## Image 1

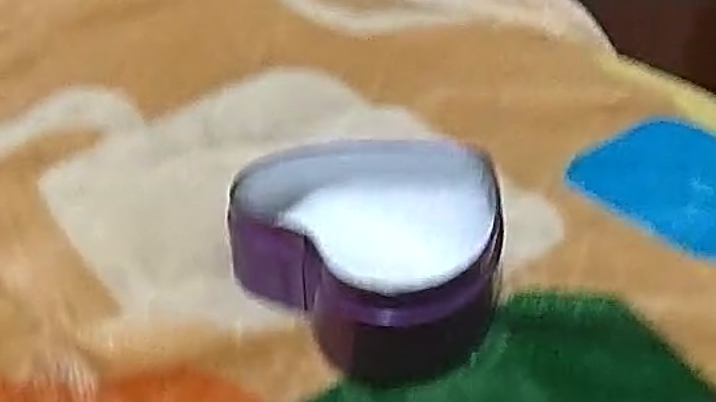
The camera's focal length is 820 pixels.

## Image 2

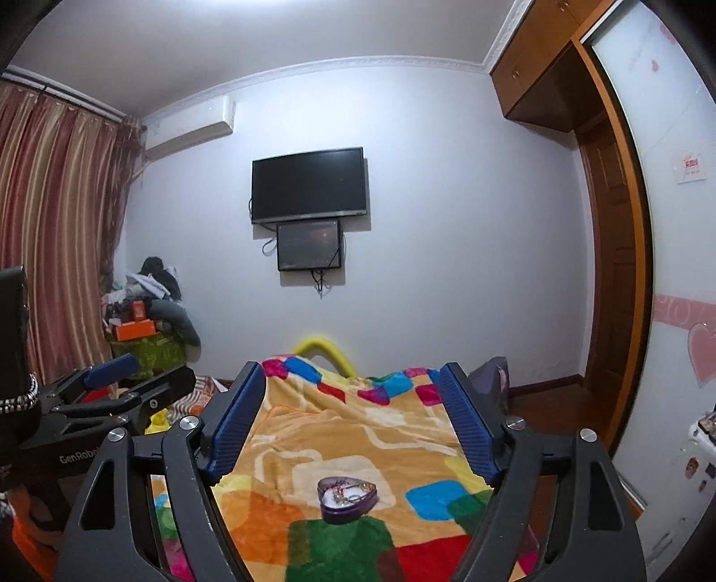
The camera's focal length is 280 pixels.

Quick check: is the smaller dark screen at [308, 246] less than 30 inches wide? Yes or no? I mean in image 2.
yes
